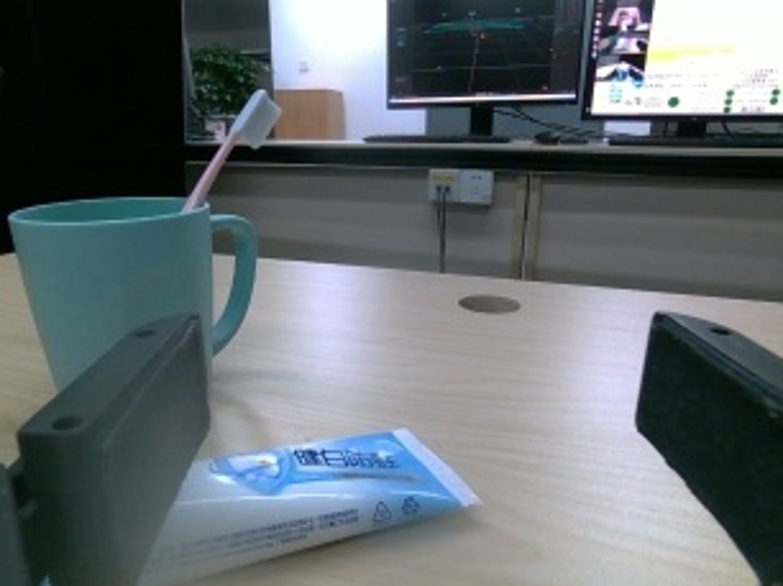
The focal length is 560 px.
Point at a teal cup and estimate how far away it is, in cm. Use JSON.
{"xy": [113, 254], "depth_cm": 22.8}
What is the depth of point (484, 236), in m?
1.505
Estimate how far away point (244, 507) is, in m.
0.175
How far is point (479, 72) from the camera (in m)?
1.713
